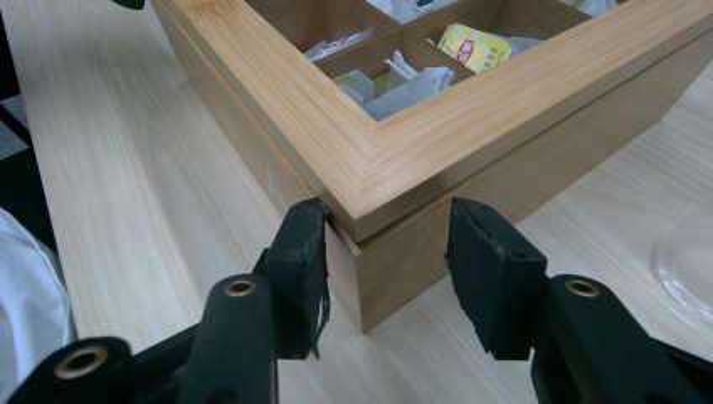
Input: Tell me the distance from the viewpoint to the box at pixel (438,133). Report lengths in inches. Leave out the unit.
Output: 4.0
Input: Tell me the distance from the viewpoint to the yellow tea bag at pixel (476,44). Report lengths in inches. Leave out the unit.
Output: 6.7
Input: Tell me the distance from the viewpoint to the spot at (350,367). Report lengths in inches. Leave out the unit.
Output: 5.9
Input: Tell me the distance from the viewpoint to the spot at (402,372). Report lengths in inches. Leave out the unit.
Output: 5.9
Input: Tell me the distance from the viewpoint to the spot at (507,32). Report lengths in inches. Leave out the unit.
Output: 7.6
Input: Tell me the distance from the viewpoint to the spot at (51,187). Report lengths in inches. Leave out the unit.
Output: 8.5
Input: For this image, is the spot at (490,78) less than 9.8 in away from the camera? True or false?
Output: True.
